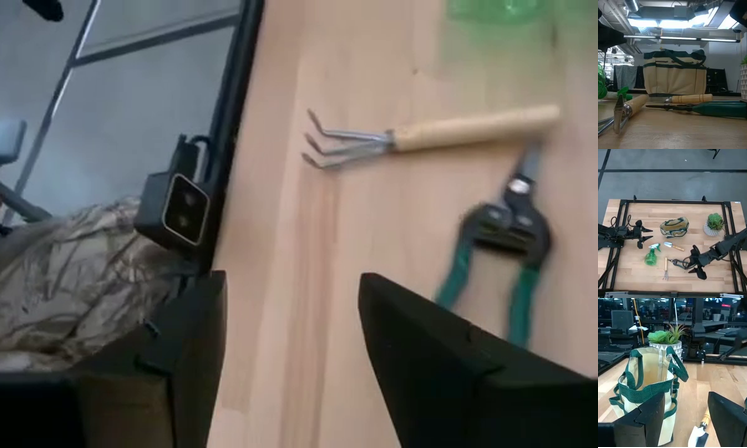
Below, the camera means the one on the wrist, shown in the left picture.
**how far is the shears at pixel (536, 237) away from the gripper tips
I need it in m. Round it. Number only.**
0.18

